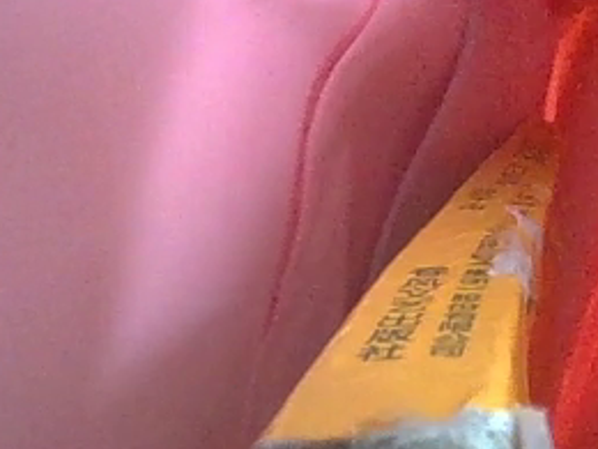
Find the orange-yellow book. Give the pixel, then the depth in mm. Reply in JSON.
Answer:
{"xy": [449, 316], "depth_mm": 64}

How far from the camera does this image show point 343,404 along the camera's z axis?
0.169ft

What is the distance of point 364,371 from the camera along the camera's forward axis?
0.056 meters

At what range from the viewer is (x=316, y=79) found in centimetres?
11.2

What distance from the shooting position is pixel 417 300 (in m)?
0.069
